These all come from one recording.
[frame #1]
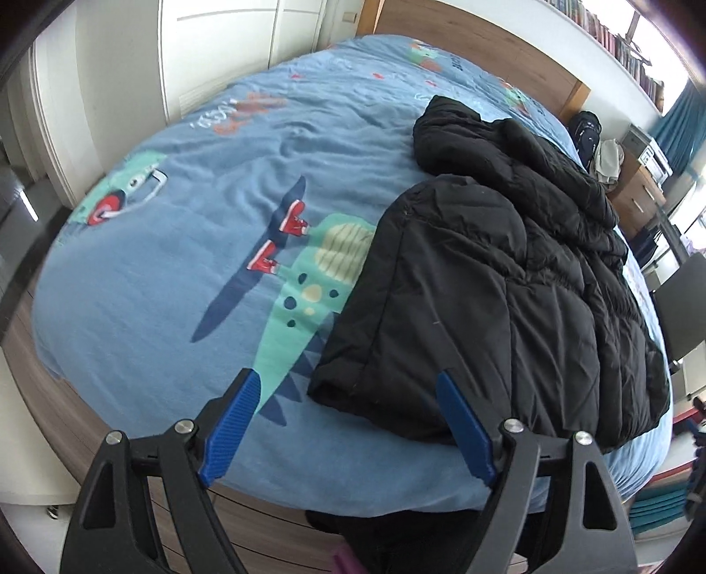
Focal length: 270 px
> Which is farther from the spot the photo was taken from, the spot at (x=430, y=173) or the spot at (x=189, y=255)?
My answer is the spot at (x=430, y=173).
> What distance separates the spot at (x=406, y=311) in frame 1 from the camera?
Roughly 20.1 centimeters from the viewpoint.
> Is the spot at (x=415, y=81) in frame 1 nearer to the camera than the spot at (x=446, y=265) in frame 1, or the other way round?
The spot at (x=446, y=265) in frame 1 is in front.
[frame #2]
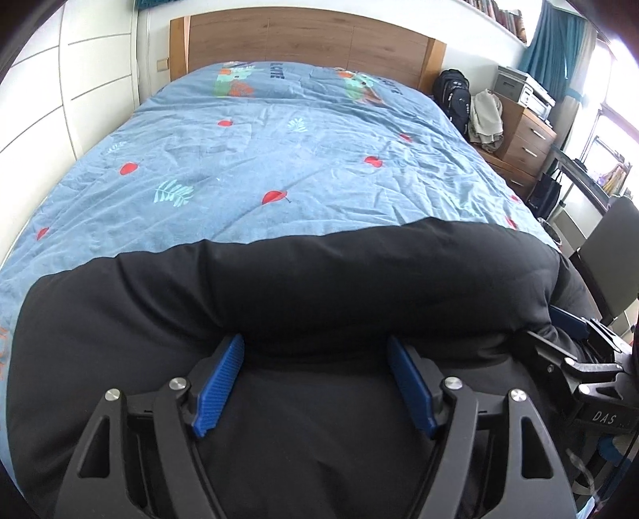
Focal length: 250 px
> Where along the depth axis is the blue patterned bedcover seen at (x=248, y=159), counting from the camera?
Depth: 42.2 centimeters.
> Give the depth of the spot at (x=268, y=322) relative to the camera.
The depth is 10.1 centimeters.
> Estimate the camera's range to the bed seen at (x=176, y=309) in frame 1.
Approximately 20.7 centimeters.
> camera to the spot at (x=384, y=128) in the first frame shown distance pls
Roughly 42.2 centimeters from the viewpoint.
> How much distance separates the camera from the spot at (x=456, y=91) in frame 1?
Close to 81.0 centimeters.
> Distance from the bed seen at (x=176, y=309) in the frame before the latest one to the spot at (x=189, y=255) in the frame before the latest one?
Roughly 6.1 centimeters.
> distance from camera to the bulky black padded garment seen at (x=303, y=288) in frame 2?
About 9.6 centimeters from the camera.
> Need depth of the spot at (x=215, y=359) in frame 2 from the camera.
Estimated at 8.5 centimeters.
